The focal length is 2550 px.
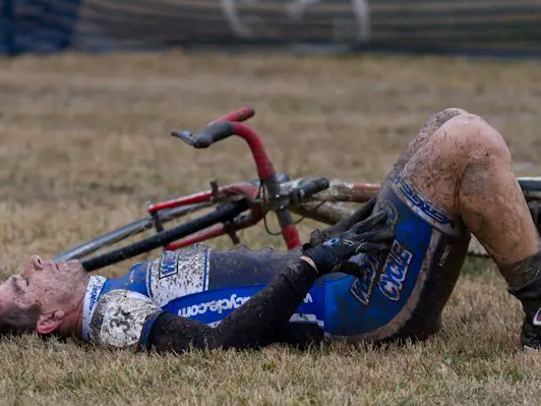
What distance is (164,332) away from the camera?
31.2 ft

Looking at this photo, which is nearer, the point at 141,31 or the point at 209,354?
the point at 209,354

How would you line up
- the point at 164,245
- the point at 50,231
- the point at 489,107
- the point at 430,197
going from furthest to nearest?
the point at 489,107
the point at 50,231
the point at 164,245
the point at 430,197

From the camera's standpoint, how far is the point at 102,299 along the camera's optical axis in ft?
32.0

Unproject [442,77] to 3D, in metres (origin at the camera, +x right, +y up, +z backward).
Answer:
(2.17, 1.57, -32.06)

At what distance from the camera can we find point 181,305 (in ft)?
32.3

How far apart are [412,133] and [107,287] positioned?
14.2 meters

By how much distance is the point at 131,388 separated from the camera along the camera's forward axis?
29.0 ft

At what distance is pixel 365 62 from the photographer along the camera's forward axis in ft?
114

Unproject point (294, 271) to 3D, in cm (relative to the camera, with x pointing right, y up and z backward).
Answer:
(9, -25, -923)

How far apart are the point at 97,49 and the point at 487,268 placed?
2377 cm

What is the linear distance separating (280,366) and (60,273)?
1115mm

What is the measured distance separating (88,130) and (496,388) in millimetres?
15930

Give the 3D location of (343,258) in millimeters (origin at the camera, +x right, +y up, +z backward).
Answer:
(265, -204, -9298)

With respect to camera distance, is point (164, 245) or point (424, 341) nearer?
point (424, 341)

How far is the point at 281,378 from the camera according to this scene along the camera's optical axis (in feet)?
29.5

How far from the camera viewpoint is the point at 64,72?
34239 millimetres

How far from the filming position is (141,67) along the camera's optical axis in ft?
115

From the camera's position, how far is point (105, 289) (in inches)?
390

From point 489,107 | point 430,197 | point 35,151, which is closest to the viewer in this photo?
point 430,197

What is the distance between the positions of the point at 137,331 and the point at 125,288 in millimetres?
360

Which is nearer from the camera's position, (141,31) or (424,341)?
(424,341)

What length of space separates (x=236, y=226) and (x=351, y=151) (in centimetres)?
960
